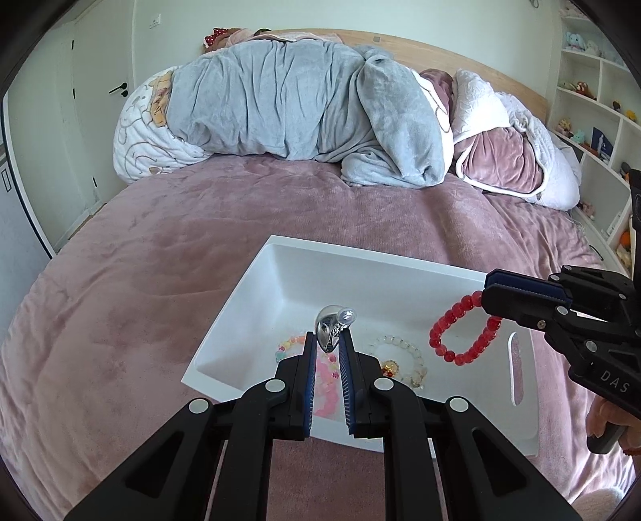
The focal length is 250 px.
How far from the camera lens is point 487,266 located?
34.4cm

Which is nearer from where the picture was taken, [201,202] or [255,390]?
[255,390]

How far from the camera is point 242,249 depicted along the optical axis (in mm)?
410

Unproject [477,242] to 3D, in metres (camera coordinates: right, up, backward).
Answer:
(0.282, 0.062, -0.382)

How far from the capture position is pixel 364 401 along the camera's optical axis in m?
0.075

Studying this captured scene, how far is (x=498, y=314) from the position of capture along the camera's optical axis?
111mm

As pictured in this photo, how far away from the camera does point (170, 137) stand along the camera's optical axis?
1.754 feet

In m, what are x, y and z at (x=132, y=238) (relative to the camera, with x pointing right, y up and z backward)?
(-0.399, 0.081, -0.396)

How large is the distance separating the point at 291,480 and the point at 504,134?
3.270ft

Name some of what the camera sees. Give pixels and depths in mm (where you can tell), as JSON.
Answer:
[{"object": "pastel bead bracelet", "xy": [287, 347]}, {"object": "grey blanket", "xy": [301, 104], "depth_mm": 560}, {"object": "silver earring", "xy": [331, 325], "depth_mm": 122}, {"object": "white tray", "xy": [401, 269], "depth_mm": 238}, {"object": "red bead bracelet", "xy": [461, 333]}, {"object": "white bead bracelet", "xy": [401, 353]}]

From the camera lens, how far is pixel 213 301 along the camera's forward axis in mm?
331

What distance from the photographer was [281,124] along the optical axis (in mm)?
592

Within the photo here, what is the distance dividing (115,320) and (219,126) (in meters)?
0.571

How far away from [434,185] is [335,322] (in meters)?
0.558

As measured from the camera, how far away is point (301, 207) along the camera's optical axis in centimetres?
49.6

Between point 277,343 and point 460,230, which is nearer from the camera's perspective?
point 277,343

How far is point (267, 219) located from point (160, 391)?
14.19 inches

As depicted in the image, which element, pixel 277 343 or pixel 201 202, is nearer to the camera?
pixel 277 343
